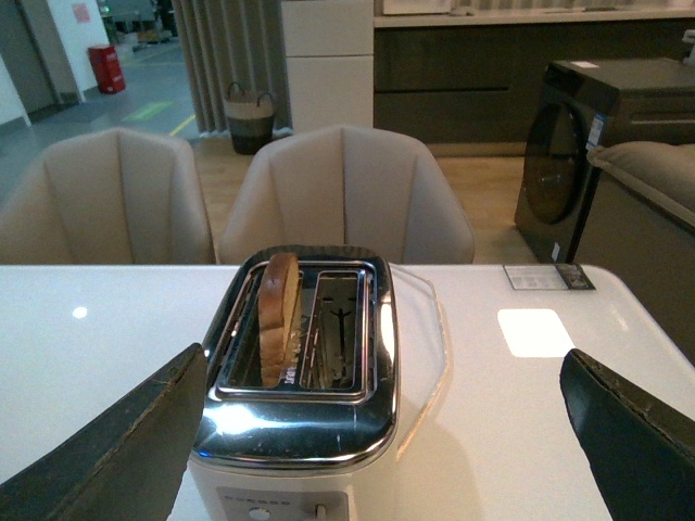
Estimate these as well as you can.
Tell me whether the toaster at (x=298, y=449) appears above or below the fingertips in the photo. below
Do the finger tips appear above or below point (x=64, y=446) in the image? above
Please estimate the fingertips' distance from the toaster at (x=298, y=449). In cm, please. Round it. 19 cm
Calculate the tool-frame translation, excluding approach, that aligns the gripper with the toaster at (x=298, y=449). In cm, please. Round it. 4 cm to the left, 16 cm down
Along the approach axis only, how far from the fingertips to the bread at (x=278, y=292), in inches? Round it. 8 in
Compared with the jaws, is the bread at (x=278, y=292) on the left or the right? left
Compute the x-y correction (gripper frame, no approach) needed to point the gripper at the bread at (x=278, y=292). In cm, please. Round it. 6 cm to the left, 12 cm down
